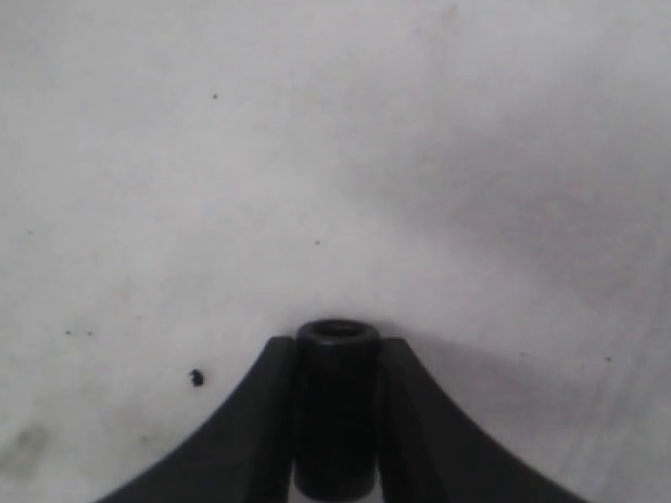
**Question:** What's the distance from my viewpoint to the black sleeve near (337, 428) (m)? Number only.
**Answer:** 0.108

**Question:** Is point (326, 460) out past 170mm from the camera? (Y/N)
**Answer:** N

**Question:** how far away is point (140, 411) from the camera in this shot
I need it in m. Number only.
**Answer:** 0.135

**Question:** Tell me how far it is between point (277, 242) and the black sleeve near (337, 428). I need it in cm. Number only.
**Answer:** 4.6

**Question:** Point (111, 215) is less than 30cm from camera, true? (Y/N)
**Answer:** Y

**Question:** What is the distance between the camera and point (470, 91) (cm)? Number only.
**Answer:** 12.8

